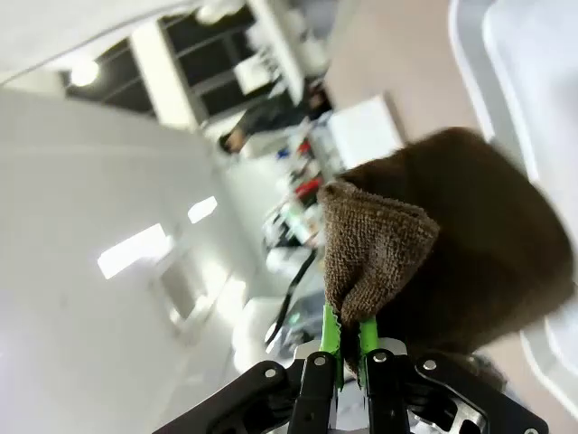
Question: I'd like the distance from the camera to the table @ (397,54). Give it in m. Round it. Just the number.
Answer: 0.4

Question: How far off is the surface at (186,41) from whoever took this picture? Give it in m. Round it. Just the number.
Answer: 5.7

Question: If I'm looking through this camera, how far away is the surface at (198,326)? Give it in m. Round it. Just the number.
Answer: 3.2

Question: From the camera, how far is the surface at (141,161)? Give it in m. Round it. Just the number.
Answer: 3.4

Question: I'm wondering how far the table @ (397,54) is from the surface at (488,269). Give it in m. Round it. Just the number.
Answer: 0.3

